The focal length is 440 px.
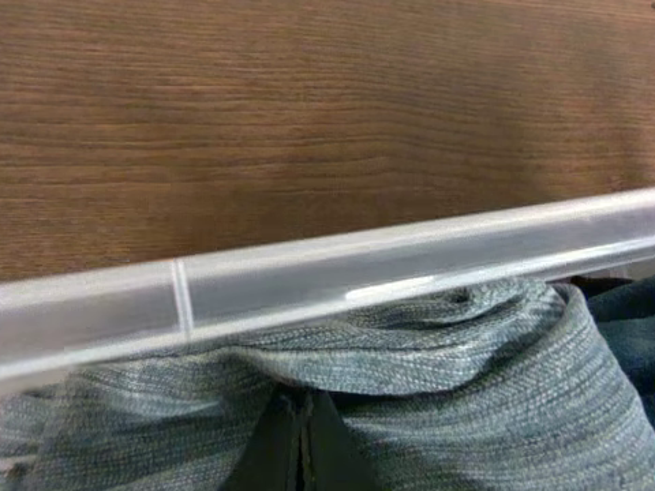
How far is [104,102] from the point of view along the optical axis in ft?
0.589

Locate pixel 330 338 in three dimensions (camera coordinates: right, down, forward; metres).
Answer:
(0.001, 0.024, 0.115)

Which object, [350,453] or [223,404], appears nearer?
[350,453]

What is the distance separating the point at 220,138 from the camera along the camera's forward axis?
192 millimetres

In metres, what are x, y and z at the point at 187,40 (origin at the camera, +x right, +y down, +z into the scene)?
(-0.063, -0.092, 0.195)

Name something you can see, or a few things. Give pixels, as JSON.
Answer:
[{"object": "dark wedge", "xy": [294, 443]}]

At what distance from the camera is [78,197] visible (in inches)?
6.72

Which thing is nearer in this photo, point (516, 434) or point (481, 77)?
point (516, 434)

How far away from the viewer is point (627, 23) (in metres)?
0.285

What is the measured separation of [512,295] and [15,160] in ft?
0.602

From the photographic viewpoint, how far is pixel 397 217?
0.211 m

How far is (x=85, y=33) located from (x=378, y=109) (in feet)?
0.443

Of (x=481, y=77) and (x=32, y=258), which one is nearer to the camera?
(x=32, y=258)

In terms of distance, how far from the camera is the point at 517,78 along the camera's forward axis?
250 millimetres

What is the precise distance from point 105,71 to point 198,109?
41mm

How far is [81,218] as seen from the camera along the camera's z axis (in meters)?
0.170

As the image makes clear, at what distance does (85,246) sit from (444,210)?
0.162m

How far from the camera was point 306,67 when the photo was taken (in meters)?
0.211
